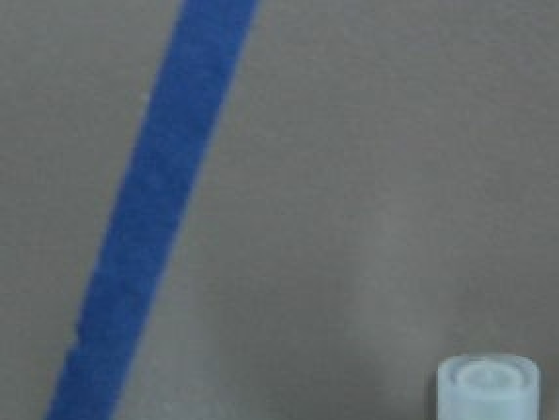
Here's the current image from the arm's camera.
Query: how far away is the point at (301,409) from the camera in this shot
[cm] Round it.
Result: 15 cm
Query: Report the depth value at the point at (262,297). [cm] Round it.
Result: 14 cm
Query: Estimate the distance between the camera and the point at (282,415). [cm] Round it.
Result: 15 cm
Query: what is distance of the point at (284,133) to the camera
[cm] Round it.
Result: 14 cm
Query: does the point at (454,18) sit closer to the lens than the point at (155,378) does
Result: yep
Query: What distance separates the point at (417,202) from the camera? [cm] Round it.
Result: 14 cm
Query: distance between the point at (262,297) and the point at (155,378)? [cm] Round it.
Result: 2 cm
